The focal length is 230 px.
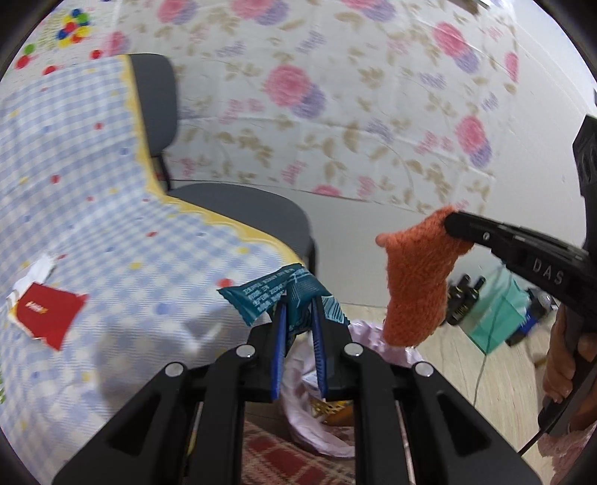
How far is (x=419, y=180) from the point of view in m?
0.546

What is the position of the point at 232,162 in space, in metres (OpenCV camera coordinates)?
(-0.180, -0.245, 0.577)

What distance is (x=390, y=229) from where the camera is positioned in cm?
64.4

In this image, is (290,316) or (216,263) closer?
(290,316)

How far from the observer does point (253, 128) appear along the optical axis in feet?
1.698

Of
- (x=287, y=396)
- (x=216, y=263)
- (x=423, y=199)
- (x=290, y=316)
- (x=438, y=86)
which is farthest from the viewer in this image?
(x=423, y=199)

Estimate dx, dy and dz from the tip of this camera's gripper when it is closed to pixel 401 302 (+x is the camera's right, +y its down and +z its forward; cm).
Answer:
(8.4, 0.6, 3.9)

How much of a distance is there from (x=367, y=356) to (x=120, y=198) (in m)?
0.495

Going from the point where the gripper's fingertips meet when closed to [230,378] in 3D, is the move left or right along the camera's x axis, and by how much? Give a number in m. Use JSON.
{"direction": "left", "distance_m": 0.020}

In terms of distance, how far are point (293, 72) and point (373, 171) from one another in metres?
0.324

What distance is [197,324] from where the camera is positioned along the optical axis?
18.8 cm

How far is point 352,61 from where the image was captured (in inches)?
15.36

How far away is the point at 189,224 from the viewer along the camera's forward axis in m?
0.320

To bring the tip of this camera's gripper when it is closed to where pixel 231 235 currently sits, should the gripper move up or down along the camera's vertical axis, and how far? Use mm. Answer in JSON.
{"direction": "up", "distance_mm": 58}

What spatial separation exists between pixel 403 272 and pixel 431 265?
0.94 inches

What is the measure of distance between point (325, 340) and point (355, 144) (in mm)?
547

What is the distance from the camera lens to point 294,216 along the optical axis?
1.205 feet

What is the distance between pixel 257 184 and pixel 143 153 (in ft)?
1.054

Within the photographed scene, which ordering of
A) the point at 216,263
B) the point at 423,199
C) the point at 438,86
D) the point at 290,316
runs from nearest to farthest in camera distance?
the point at 290,316 → the point at 216,263 → the point at 438,86 → the point at 423,199

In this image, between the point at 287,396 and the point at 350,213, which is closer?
the point at 287,396

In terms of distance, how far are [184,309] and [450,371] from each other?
870 mm

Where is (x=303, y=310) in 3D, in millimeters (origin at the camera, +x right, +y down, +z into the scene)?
(3, 28, 108)

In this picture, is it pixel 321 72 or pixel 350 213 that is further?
pixel 350 213

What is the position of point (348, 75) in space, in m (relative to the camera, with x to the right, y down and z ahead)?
(0.118, -0.416, 0.414)

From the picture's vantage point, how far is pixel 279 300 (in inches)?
4.27

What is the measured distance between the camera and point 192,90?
0.455 metres

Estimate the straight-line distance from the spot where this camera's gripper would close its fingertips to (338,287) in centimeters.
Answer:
69.0
